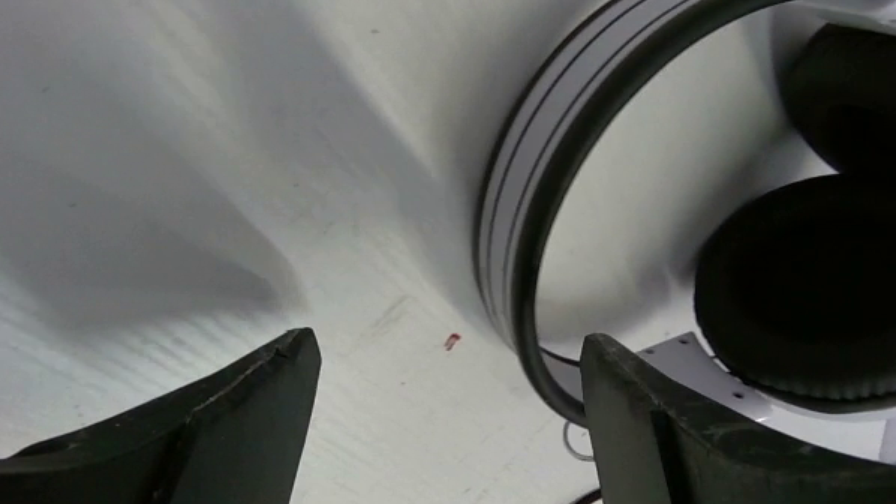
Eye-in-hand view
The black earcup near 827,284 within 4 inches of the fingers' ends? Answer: No
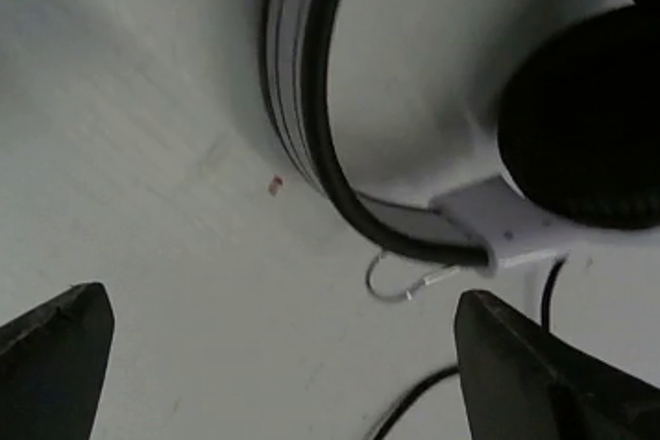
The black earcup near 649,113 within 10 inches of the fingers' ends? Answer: Yes
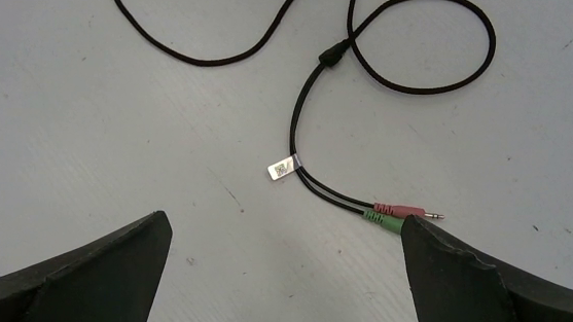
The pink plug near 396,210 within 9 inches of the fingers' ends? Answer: Yes
